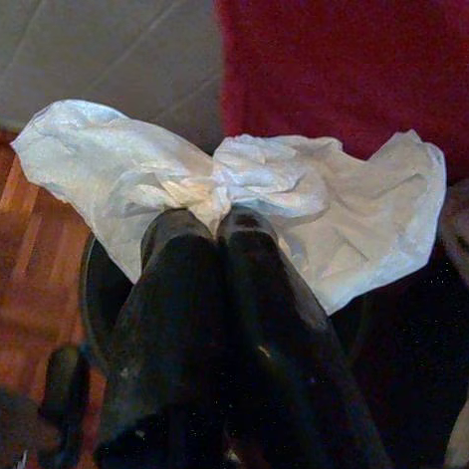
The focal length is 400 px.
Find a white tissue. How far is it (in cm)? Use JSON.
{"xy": [353, 219], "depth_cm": 11.1}
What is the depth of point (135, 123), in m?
0.113
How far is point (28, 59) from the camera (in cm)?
55.1
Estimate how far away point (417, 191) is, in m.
0.106
